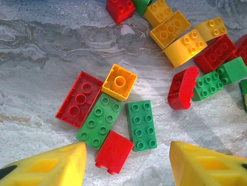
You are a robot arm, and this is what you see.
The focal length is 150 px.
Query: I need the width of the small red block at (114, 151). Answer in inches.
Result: 1.3 inches.
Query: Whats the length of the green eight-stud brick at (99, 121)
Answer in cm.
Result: 6.3 centimeters.
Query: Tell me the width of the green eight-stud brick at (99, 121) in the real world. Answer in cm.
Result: 3.1 centimeters.
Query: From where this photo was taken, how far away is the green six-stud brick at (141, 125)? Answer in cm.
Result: 19.7 centimeters.
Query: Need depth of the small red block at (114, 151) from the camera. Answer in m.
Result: 0.174 meters.
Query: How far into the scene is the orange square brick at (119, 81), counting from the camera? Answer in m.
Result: 0.182 meters.
